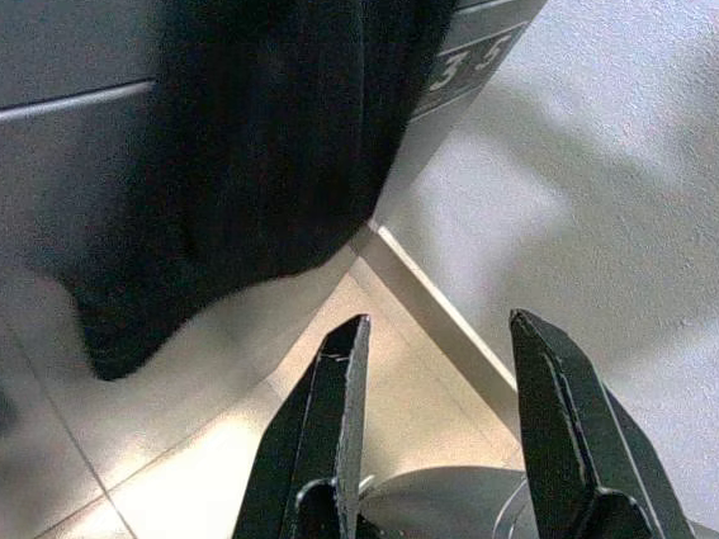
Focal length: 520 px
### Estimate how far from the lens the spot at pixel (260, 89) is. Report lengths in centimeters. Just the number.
15.9

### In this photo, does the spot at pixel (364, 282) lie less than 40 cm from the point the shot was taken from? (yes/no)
No

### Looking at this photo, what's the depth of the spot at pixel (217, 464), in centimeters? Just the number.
67.8

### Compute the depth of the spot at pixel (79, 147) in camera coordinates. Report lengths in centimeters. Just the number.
13.9

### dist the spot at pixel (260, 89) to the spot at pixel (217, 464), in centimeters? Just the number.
62.8

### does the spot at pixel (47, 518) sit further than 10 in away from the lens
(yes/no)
Yes

